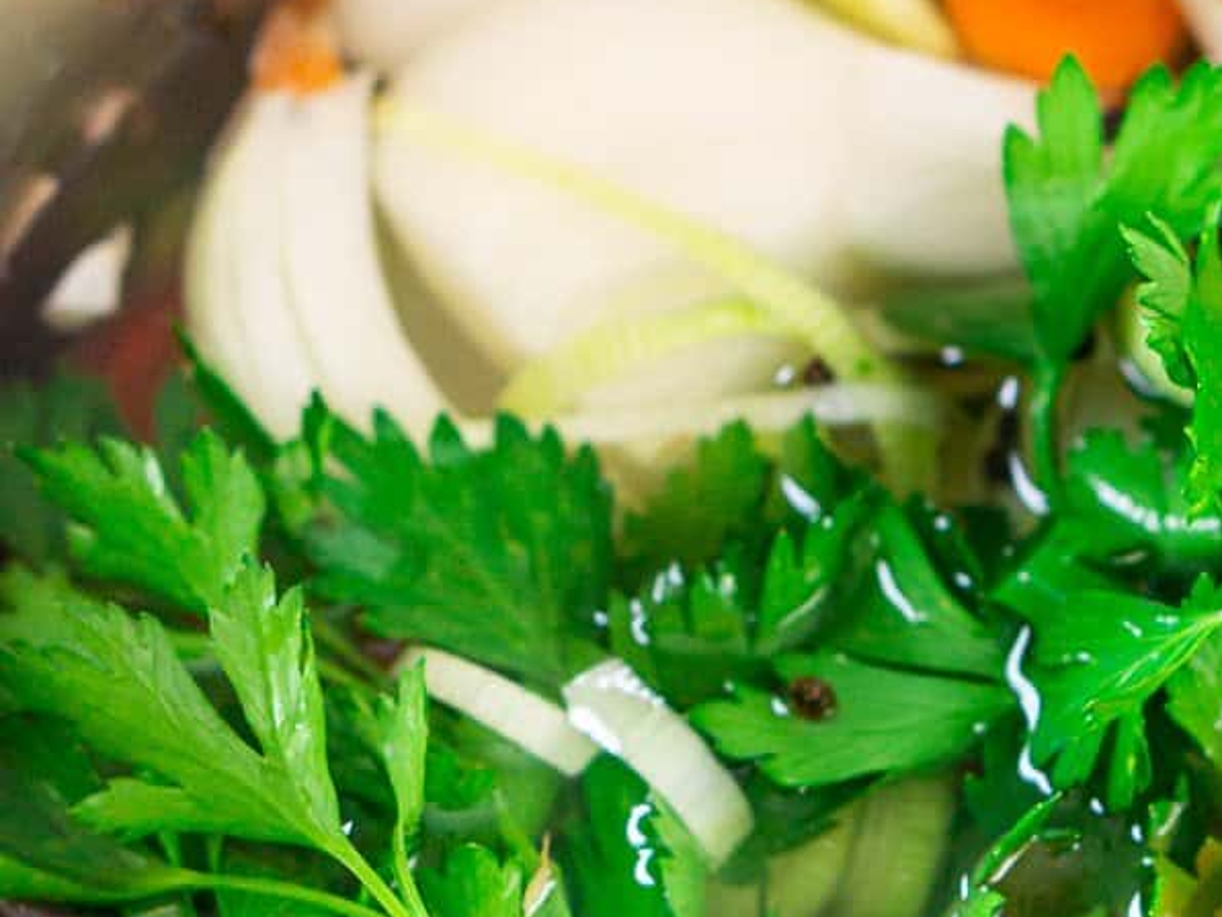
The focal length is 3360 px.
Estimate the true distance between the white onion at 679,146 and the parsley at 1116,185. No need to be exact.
About 6 cm

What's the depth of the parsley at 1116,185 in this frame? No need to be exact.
About 33 cm

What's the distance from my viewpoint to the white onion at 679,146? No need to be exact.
About 37 cm

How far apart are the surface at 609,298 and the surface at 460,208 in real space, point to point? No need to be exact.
About 2 cm

